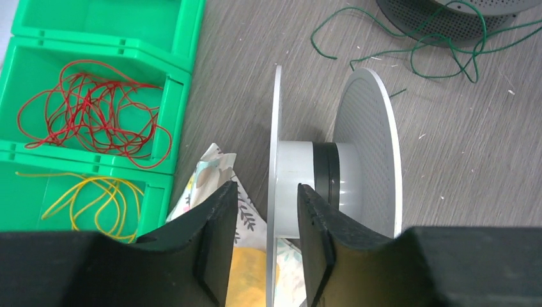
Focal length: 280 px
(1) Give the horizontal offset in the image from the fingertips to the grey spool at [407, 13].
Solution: 17.8 cm to the right.
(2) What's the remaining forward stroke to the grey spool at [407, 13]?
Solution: 28.2 cm.
